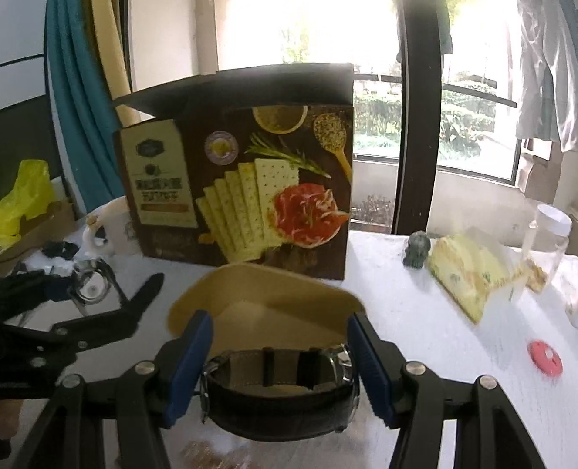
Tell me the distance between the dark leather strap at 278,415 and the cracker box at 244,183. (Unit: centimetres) 25.8 cm.
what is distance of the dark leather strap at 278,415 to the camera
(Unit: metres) 0.074 m.
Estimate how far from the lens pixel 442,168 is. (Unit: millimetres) 1685 mm.
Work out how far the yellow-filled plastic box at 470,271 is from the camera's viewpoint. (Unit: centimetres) 26.2 cm.
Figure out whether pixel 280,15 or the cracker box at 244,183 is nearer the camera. The cracker box at 244,183.
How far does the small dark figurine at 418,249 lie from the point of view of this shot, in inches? 13.4 in.
